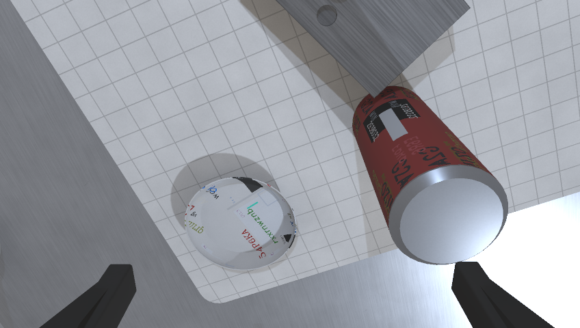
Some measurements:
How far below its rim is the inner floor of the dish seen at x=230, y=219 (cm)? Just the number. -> 1.0
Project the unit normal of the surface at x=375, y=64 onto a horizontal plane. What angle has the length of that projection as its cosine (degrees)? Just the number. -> 90
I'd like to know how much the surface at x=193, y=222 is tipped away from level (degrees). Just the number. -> 44
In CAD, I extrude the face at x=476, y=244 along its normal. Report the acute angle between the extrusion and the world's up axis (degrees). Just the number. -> 0
